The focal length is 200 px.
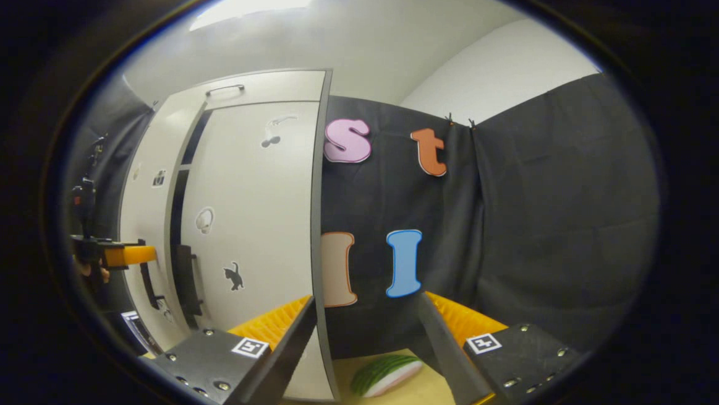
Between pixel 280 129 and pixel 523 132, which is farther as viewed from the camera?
pixel 523 132

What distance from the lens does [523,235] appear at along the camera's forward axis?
23.32 inches

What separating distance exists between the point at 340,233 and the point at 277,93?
533 mm

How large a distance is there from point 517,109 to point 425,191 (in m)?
0.69

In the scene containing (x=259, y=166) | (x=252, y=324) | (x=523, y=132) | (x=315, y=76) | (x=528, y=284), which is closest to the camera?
(x=252, y=324)

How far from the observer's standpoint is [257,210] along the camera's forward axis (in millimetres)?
297

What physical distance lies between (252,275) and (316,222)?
0.15 m

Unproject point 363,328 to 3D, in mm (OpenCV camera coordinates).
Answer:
(13, 571, 646)

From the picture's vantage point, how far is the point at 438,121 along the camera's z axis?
2.954 ft

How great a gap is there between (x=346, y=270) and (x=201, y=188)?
552 millimetres

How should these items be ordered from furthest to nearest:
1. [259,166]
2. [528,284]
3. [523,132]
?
[523,132]
[528,284]
[259,166]

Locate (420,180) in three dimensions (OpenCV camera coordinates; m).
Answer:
(0.251, -0.105, 0.782)

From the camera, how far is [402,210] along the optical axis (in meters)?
0.75

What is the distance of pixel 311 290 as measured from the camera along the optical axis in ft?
0.93

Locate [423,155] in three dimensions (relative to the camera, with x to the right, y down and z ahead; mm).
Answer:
(277, -236, 805)

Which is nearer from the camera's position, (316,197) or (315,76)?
(316,197)

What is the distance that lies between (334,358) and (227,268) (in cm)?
70.7

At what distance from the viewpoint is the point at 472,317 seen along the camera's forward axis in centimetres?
8.7

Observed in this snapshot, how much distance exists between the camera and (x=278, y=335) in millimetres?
81

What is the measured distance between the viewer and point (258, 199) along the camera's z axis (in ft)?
0.99

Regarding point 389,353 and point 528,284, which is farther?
point 389,353

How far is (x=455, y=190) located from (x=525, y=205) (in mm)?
327

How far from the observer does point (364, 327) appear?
64.7 centimetres
